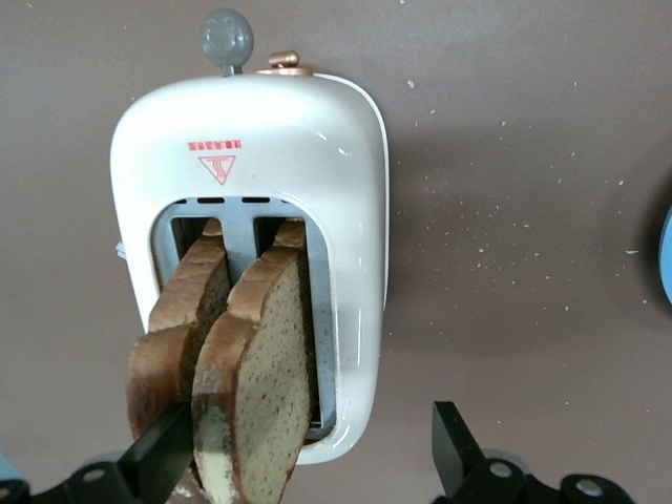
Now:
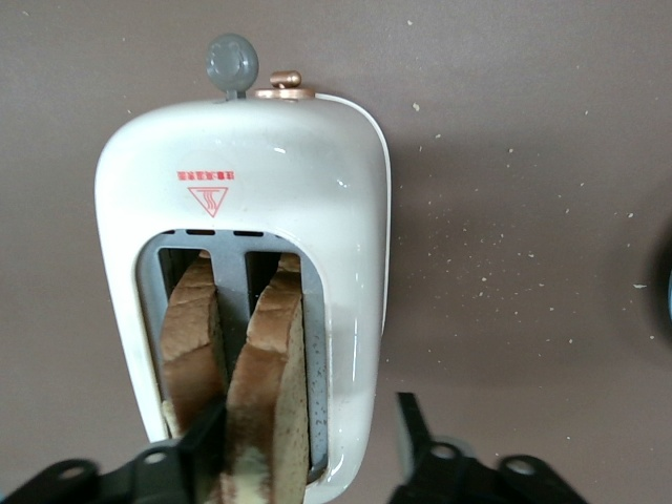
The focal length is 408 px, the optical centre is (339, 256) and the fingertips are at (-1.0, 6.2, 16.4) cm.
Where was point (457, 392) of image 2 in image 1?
[459, 362]
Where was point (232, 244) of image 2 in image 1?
[241, 210]
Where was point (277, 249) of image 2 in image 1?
[283, 214]
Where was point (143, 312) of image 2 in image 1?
[158, 281]
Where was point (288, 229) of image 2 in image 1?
[293, 193]
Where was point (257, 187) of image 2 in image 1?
[263, 154]
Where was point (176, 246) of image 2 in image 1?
[188, 215]
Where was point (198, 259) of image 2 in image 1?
[208, 229]
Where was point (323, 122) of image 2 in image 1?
[322, 92]
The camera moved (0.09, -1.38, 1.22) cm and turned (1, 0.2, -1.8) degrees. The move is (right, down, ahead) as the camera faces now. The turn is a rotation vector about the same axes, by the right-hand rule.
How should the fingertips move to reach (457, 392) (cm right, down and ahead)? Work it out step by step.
Match in image 1: (459, 362)
Lens distortion: small
Without the rotation = (459, 362) rotated by (-1, -0.2, 1.8) degrees = (455, 373)
Shift in y = 373 - 392 = -19 px
Pixels from centre = 373 - 256 = 117 px
Depth = (focal length * move down - pixels from centre * move ahead) / shift = (408 * (-1.38) - 117 * 1.22) / (-19) = (-563.04 - 142.74) / (-19) = -705.78 / (-19) = 37.1 cm
Right of the camera = (x - centre x) * depth / focal length = (457 - 339) * 37.1 / 408 = 10.7 cm
Down from the camera = (y - centre y) * depth / focal length = (392 - 256) * 37.1 / 408 = 12.4 cm
Offset = (right, down, depth) - fingertips = (10.7, 12.4, 37.1) - (-1.0, 6.2, 16.4) = (11.7, 6.2, 20.7) cm
Would the fingertips close on that exact spot? no
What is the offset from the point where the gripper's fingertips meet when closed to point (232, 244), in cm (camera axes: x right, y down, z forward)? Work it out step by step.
Match in image 1: (241, 210)
Lens distortion: small
Without the rotation = (241, 210) rotated by (-1, -0.2, 1.8) degrees = (241, 214)
Shift in y = 214 - 244 = -30 px
Pixels from centre = 214 - 256 = -42 px
Depth = (focal length * move down - pixels from centre * move ahead) / shift = (408 * (-1.38) - (-42) * 1.22) / (-30) = (-563.04 - (-51.24)) / (-30) = -511.8 / (-30) = 17.1 cm
Right of the camera = (x - centre x) * depth / focal length = (232 - 339) * 17.1 / 408 = -4.5 cm
Down from the camera = (y - centre y) * depth / focal length = (244 - 256) * 17.1 / 408 = -0.5 cm
Offset = (right, down, depth) - fingertips = (-4.5, -0.5, 17.1) - (-1.0, 6.2, 16.4) = (-3.5, -6.7, 0.7) cm
Would the fingertips close on that exact spot? no
